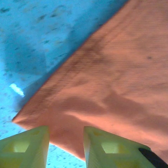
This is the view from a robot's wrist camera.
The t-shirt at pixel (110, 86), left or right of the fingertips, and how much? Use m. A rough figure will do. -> 0.04 m right
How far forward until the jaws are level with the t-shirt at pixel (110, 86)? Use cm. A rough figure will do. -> Approximately 5 cm
